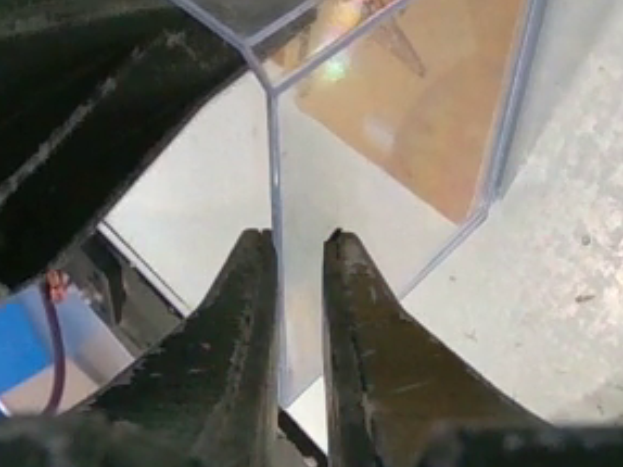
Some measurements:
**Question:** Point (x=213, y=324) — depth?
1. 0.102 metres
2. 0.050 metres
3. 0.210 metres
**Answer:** 1.

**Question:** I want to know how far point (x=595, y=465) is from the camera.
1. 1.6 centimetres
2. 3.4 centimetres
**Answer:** 2.

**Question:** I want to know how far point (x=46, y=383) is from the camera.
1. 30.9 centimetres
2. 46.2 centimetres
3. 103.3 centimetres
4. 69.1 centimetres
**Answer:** 4.

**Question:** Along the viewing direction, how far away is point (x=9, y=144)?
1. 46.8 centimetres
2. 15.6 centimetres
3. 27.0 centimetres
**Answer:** 2.

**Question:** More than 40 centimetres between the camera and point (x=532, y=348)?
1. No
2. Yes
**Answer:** 1.

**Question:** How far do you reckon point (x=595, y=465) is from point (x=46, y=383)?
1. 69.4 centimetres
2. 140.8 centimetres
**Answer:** 1.

